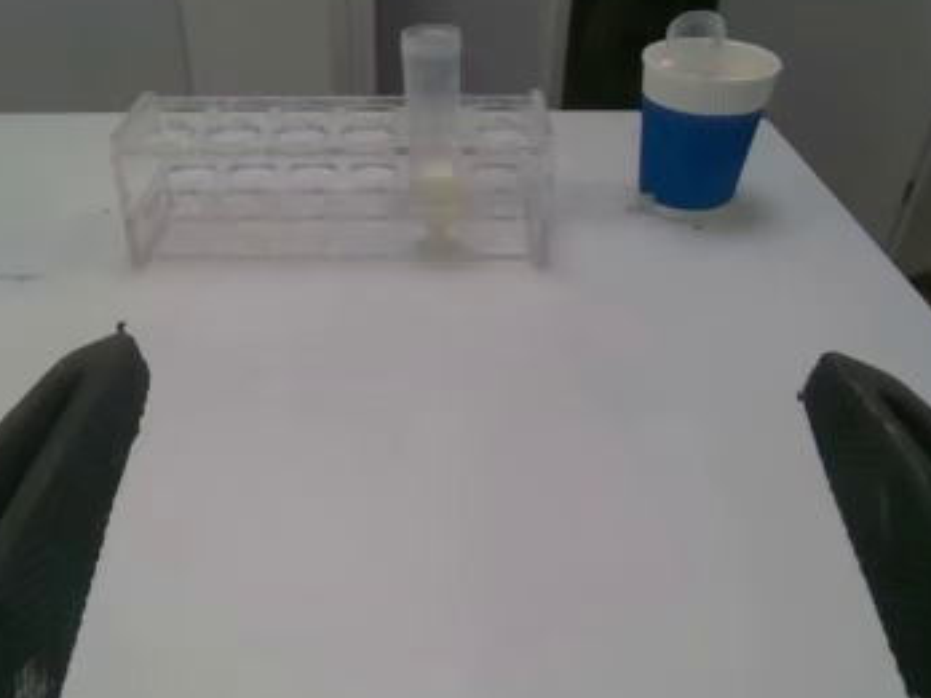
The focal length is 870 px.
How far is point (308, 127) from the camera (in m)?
0.522
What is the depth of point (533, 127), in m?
0.494
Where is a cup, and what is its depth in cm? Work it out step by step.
Position in the image: (710, 76)
Endpoints: (644, 96), (751, 136)
Size in the image = √((751 − 644)² + (136 − 96)²) = 114 px
True size ≈ 6.6 cm
Depth = focal length × true size / size in the image = 870 × 6.6 / 114 = 50.4 cm
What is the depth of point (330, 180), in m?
0.508
